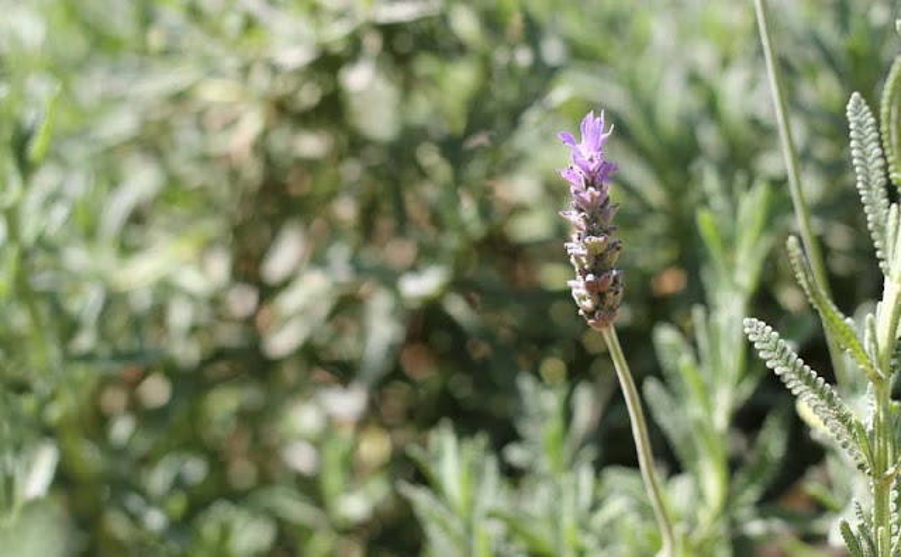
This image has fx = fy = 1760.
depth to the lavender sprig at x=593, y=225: 0.35 m
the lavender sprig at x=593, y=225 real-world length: 0.04 m
